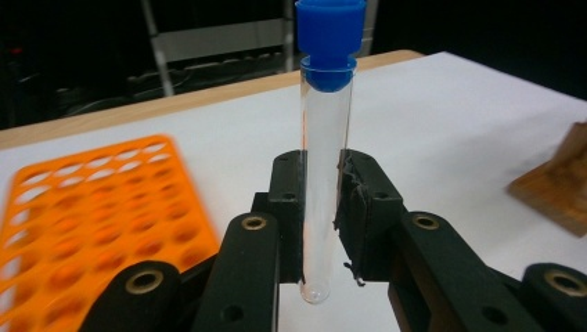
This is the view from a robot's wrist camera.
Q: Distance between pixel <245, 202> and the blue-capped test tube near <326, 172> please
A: 21.4 centimeters
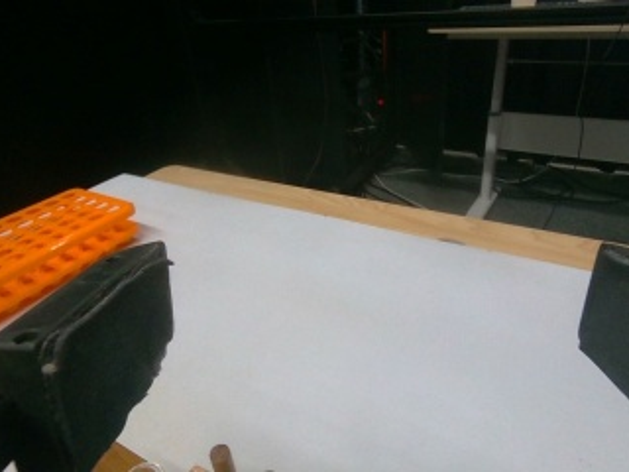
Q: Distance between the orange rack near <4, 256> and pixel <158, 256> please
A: 44.0 centimeters
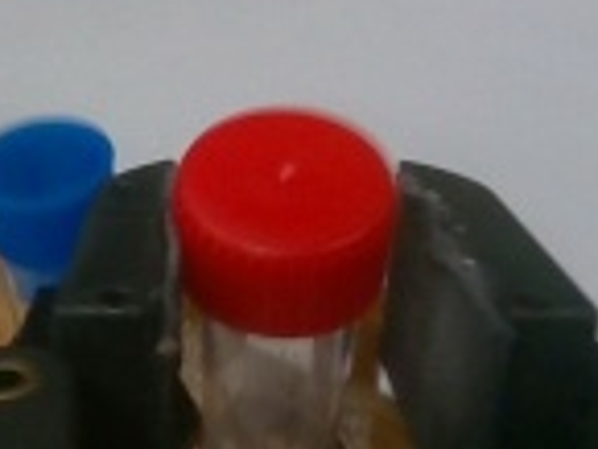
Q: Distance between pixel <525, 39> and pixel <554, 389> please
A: 25.6 centimeters
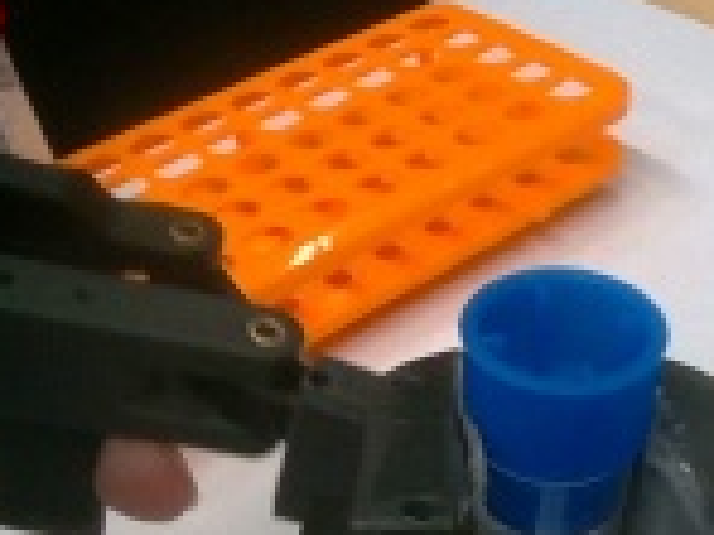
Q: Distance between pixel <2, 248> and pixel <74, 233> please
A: 1.0 centimeters
